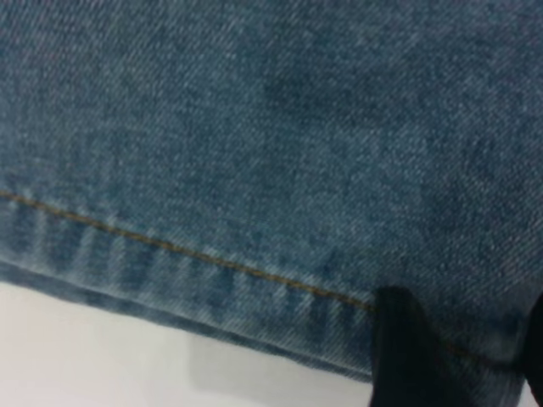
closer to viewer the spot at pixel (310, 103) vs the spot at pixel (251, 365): The spot at pixel (310, 103)
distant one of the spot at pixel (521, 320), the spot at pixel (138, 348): The spot at pixel (138, 348)
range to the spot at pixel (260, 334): 0.121 meters
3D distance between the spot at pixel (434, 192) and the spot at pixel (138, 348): 0.084 meters
